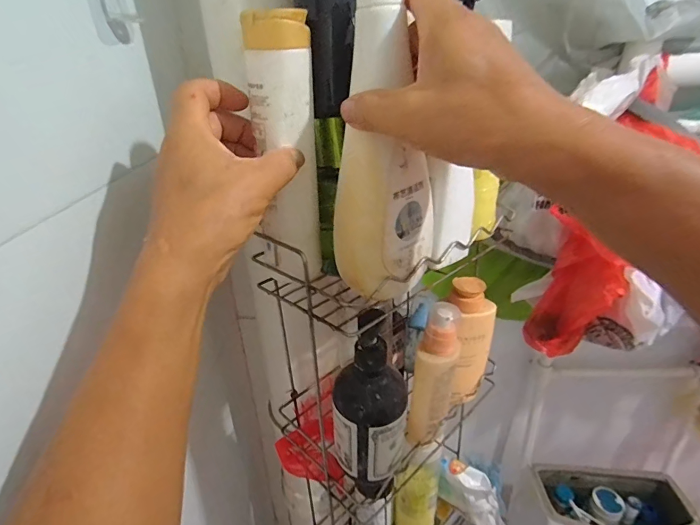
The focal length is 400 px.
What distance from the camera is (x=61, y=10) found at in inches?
15.96

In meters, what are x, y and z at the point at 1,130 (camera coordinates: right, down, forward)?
(-0.348, -0.132, 0.384)

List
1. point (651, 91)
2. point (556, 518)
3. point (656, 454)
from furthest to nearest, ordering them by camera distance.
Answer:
point (656, 454), point (556, 518), point (651, 91)

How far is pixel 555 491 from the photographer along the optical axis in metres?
1.040

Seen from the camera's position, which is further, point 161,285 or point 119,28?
point 119,28

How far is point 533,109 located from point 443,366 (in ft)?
0.934

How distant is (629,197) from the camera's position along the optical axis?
0.192m

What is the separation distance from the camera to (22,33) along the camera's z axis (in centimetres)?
38.8

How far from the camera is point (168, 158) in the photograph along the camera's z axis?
24.4 centimetres

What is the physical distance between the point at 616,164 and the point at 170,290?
9.10 inches

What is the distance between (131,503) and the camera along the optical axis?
19.1 centimetres

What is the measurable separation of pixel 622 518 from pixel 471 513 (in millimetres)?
704

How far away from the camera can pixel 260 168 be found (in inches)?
10.04

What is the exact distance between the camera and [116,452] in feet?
0.634

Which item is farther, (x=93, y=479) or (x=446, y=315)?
(x=446, y=315)

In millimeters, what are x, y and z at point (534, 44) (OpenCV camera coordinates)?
(297, -351, 658)

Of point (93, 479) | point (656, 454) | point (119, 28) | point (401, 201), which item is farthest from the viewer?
point (656, 454)

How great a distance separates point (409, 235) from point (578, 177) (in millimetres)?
134

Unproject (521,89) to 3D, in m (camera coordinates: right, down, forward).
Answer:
(0.085, -0.087, 0.203)

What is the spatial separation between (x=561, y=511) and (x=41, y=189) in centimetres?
124.7

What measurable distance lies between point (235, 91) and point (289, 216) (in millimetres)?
100

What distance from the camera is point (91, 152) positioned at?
1.474ft

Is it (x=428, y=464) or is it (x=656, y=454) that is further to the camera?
(x=656, y=454)
